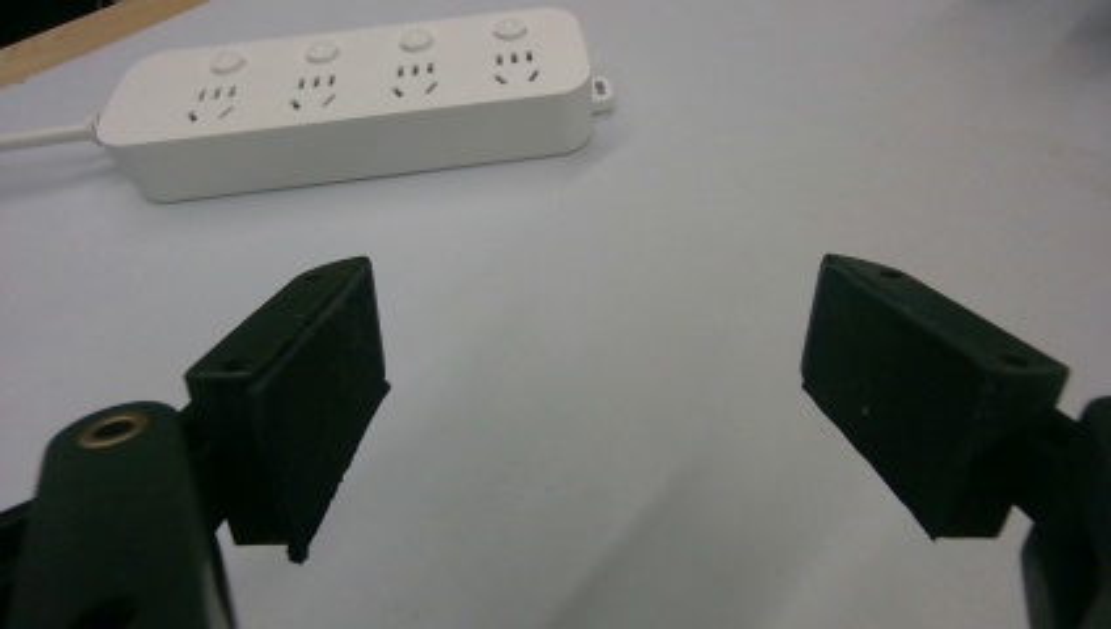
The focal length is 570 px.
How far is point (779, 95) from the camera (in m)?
0.269
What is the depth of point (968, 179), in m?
0.231
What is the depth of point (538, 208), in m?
0.236
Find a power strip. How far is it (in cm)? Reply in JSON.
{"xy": [349, 100], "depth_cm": 23.0}
